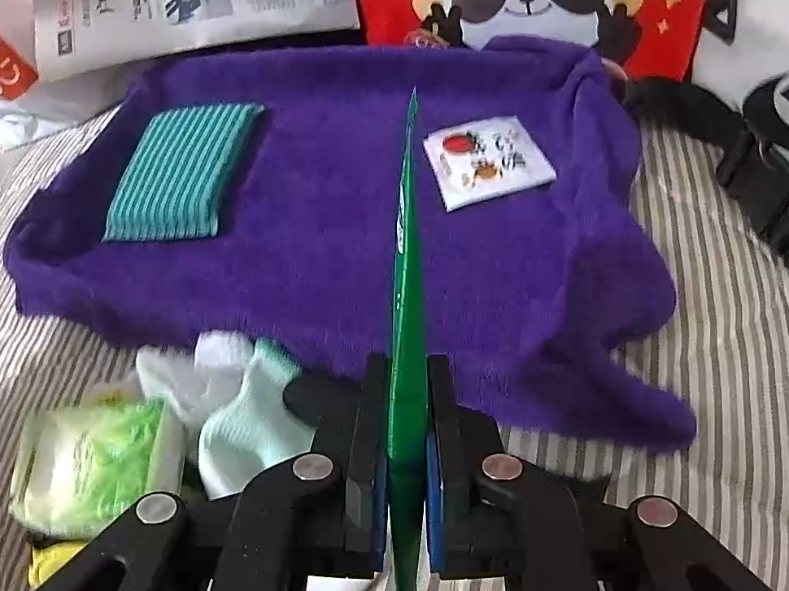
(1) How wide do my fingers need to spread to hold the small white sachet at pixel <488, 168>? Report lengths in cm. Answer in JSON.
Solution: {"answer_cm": 6.3}
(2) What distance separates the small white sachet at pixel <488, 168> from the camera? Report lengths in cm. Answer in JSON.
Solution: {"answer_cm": 27.2}
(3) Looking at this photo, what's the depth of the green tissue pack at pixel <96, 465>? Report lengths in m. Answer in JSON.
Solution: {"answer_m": 0.150}
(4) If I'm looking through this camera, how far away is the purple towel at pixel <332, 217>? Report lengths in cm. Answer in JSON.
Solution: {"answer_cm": 27.2}
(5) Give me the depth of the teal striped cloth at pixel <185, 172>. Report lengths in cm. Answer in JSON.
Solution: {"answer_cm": 29.0}
